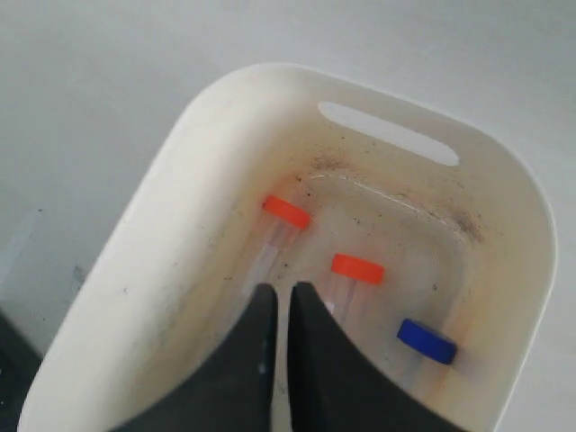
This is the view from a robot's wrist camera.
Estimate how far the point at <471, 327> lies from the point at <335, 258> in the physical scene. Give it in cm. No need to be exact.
Around 10 cm, point to point.

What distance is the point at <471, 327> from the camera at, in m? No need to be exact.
0.27 m.

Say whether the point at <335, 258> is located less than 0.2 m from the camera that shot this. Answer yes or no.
no

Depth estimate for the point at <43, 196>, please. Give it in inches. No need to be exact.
Roughly 17 in.

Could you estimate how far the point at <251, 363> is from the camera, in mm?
Looks like 80 mm.

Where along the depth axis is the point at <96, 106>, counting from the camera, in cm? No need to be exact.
43 cm, roughly.

